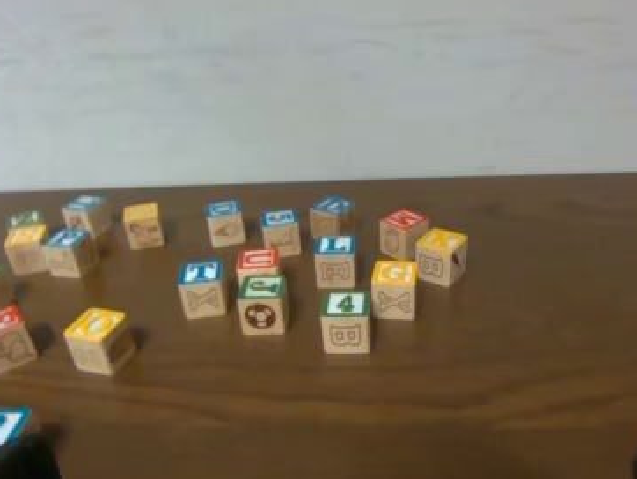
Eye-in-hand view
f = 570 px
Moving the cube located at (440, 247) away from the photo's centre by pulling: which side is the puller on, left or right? Right
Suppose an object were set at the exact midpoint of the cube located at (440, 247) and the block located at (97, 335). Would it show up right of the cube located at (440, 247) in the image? No
